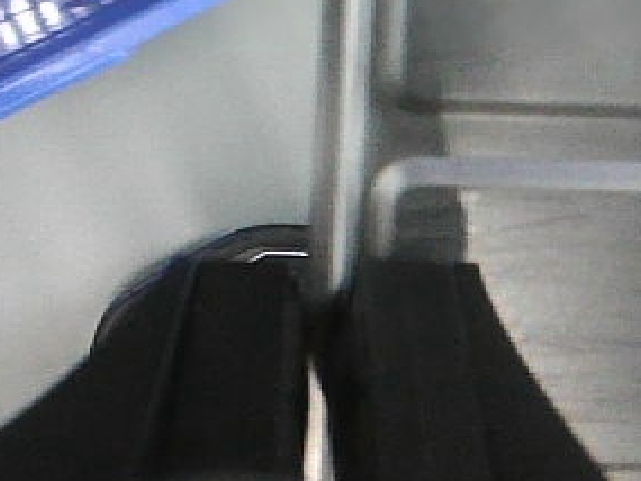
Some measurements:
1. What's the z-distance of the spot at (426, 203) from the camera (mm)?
124 mm
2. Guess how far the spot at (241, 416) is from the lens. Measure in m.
0.086 m
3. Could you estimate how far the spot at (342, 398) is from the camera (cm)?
9.9 cm
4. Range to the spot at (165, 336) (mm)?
94 mm
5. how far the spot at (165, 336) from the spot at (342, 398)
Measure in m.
0.017 m
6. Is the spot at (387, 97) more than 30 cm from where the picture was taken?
Nope
